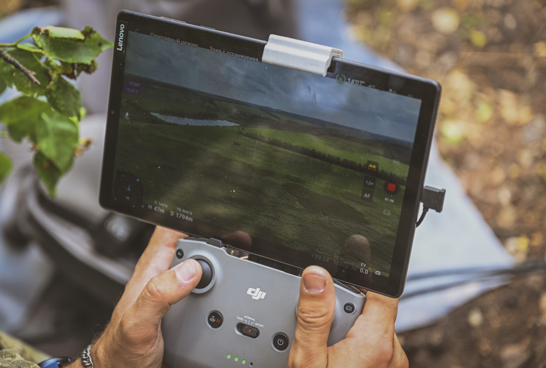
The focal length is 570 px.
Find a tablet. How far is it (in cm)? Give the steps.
Pixel: (266, 150)
Endpoints: (110, 95), (416, 202)
Apparent size = sqrt((416 - 110)^2 + (202 - 95)^2) = 324 px
Actual size: about 23.7 cm
Depth = focal length * actual size / apparent size = 570 * 23.7 / 324 = 41.7 cm
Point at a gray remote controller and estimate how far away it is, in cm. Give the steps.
Pixel: (241, 313)
Endpoints: (167, 313), (362, 308)
Apparent size = sqrt((362 - 167)^2 + (313 - 308)^2) = 195 px
Actual size: about 14.7 cm
Depth = focal length * actual size / apparent size = 570 * 14.7 / 195 = 43.0 cm
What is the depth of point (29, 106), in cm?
42.5
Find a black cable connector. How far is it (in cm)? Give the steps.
Pixel: (431, 201)
Endpoints: (416, 226), (438, 189)
Apparent size = sqrt((438 - 416)^2 + (226 - 189)^2) = 43 px
Actual size: about 3.0 cm
Depth = focal length * actual size / apparent size = 570 * 3.0 / 43 = 39.8 cm
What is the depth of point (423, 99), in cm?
38.0
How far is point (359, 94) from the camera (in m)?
0.392
